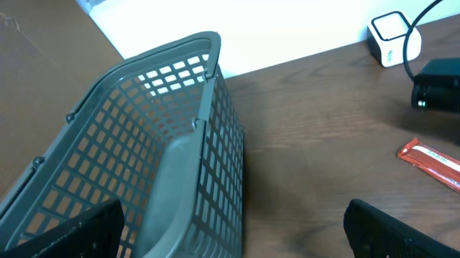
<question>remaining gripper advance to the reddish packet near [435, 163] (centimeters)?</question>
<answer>25.1 cm.</answer>
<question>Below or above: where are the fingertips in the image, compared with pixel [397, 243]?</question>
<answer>Above.</answer>
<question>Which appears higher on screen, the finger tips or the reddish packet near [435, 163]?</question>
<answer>The reddish packet near [435, 163].</answer>
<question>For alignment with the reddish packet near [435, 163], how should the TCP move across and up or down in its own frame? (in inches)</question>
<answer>13.4 in to the right; 5.9 in down.</answer>
